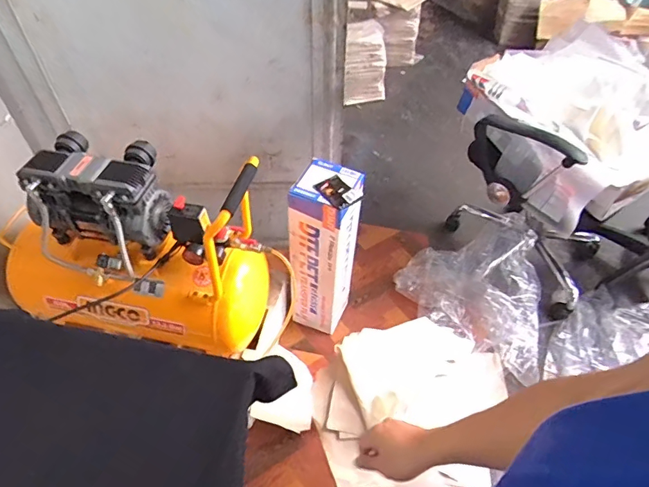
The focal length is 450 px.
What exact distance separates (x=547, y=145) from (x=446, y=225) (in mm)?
859

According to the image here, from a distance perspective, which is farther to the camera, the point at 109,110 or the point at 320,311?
the point at 320,311

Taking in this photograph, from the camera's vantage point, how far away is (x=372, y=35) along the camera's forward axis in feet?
8.70

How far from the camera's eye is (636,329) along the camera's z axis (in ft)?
5.67

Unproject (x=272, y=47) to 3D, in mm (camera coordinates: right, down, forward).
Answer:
(-133, -505, 1170)

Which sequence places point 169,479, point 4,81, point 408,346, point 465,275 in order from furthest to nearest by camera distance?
point 465,275 → point 4,81 → point 408,346 → point 169,479

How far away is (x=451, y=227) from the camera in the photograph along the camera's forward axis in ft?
6.95

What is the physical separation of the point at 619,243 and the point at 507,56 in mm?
967

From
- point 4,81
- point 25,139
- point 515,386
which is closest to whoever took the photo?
point 4,81

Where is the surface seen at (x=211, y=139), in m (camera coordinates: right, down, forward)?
(-0.348, -0.320, 1.399)

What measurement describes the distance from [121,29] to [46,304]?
2.423 feet

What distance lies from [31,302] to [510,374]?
1524 mm

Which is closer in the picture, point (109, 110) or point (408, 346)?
point (408, 346)

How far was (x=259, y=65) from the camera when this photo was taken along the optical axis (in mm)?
1209

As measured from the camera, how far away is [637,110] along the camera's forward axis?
1.45 m

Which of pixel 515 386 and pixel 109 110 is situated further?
pixel 515 386

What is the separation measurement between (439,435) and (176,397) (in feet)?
1.14

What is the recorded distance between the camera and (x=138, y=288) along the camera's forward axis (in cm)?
112.3

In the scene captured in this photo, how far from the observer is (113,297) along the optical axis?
1.13 m

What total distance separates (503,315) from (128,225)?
1.32 metres

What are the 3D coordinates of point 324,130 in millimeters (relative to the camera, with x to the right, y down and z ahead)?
(-1, -341, 1372)

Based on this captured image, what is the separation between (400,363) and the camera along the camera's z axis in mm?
1050

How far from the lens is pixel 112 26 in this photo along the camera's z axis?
1.13m
